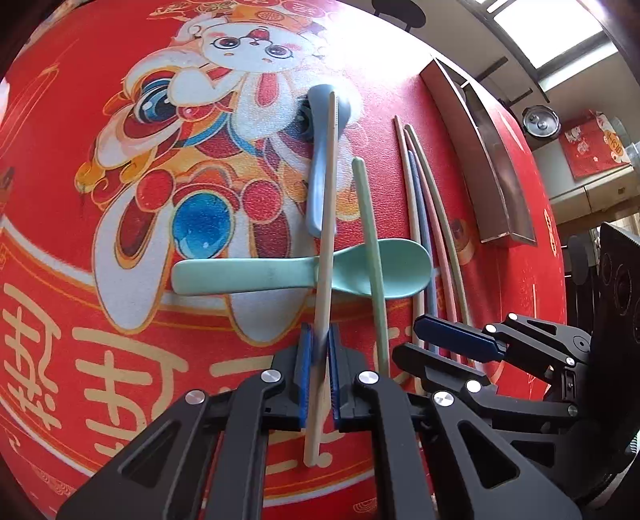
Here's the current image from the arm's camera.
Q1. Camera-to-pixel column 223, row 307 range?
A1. 11.8 centimeters

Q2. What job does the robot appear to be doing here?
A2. Sorting chopsticks and spoons

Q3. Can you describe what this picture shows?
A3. A black gripper reaches over a red tablecloth with a festive cartoon design, where chopsticks, spoons and a long tray are laid out.

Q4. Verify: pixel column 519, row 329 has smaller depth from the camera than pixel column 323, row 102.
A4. yes

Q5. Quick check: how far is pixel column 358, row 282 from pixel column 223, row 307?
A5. 7.4 centimeters

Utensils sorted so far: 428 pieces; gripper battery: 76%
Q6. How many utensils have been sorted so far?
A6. So far, 428 pieces have been sorted.

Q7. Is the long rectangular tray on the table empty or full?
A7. Empty

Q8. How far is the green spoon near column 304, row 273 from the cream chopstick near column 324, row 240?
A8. 1.9 centimeters

